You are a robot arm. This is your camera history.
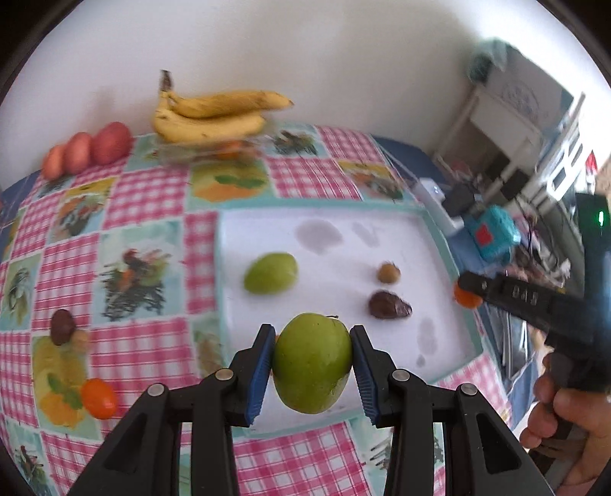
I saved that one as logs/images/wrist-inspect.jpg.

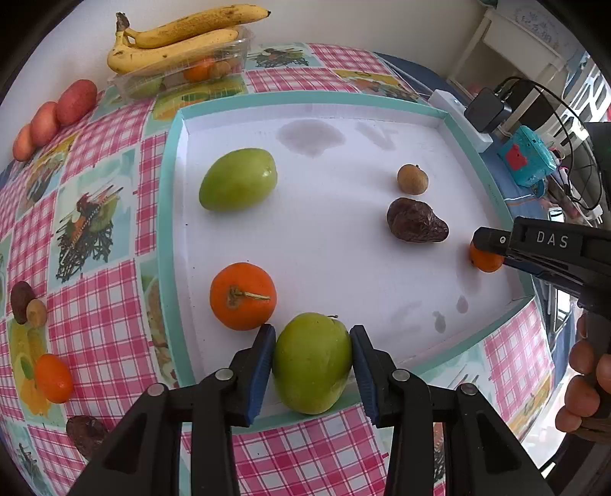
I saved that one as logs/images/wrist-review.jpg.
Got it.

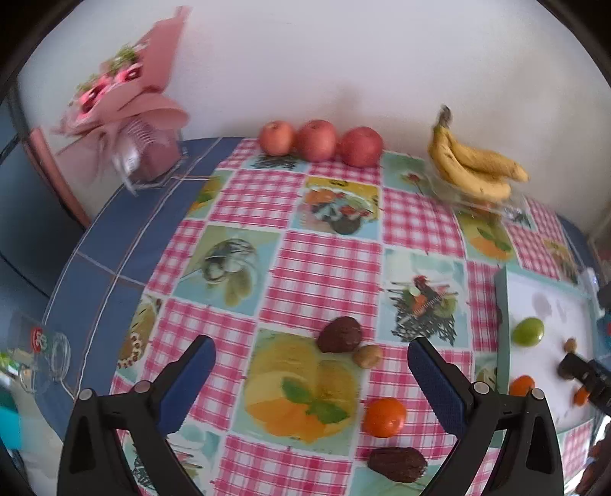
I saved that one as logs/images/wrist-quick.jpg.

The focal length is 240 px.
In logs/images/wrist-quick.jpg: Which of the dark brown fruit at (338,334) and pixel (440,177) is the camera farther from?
pixel (440,177)
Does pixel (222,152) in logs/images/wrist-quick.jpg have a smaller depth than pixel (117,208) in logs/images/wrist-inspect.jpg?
no
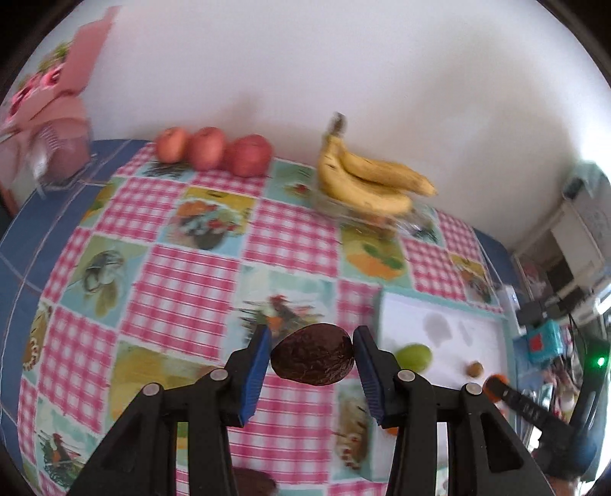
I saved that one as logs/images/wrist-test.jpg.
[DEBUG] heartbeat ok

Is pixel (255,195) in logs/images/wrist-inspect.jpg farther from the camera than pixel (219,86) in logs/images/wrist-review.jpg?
yes
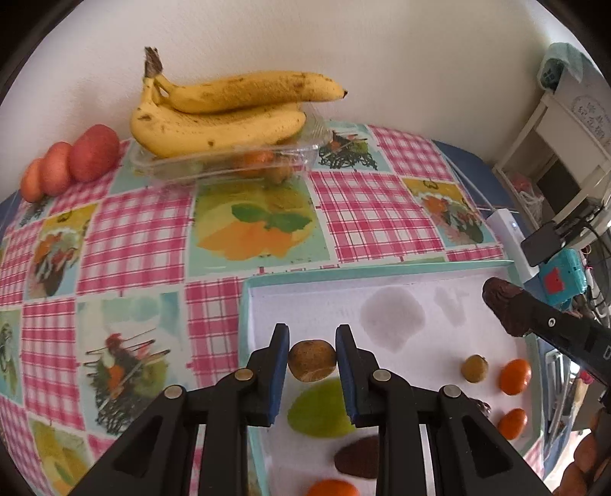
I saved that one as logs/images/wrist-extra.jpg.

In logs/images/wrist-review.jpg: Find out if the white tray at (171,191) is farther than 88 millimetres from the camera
yes
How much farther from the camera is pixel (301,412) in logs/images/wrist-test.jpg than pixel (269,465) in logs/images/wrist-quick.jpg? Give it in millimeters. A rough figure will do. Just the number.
45
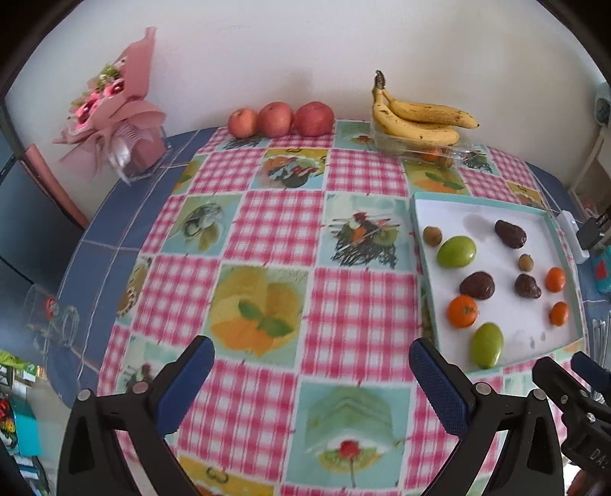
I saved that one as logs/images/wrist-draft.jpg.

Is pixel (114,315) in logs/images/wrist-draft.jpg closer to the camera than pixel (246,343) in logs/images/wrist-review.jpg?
no
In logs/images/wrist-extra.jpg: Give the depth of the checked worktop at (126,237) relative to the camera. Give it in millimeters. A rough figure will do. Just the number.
166
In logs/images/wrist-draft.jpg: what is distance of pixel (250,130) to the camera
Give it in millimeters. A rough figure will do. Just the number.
416
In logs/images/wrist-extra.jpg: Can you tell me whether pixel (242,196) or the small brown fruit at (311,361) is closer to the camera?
small brown fruit at (311,361)
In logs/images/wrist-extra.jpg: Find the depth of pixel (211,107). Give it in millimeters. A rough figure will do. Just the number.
166
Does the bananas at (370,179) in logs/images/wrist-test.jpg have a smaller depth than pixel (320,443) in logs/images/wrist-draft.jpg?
no
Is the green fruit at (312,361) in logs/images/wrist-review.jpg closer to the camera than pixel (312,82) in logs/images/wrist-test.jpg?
yes
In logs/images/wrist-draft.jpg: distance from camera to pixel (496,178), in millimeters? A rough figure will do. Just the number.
333
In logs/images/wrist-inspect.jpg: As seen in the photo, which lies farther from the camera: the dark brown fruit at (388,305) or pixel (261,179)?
pixel (261,179)
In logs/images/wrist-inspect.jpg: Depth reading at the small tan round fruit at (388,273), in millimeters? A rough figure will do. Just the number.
250
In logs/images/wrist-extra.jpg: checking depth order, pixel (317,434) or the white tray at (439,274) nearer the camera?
pixel (317,434)
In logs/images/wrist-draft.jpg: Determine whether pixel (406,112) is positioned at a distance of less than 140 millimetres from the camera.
no
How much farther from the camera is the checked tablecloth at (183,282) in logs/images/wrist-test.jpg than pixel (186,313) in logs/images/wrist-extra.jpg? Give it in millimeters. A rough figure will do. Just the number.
88
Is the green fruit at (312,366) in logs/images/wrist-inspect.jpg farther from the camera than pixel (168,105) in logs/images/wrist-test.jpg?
no
